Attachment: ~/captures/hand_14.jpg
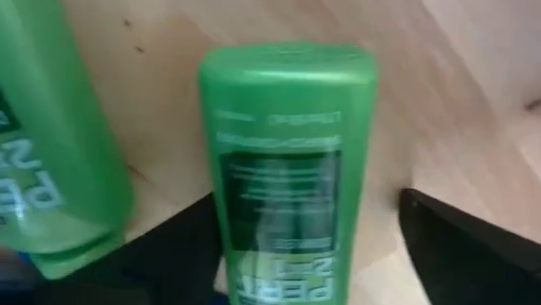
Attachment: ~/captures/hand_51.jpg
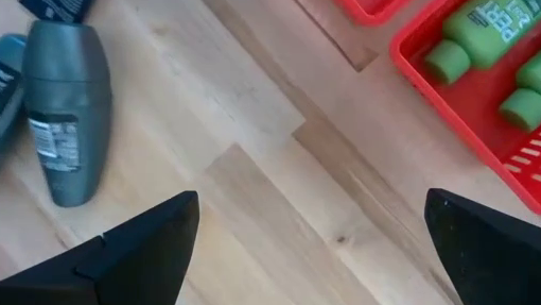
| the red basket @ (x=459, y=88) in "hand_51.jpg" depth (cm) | 20.4 |
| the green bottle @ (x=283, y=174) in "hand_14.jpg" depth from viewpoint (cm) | 7.4 |
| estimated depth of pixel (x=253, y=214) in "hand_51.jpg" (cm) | 23.1 |
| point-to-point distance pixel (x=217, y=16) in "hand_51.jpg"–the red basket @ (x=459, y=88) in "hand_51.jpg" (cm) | 15.9 |
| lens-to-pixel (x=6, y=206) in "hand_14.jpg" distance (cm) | 8.4 |
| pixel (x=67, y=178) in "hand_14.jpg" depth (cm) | 8.5 |
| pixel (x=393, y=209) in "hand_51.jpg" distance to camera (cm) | 22.0 |
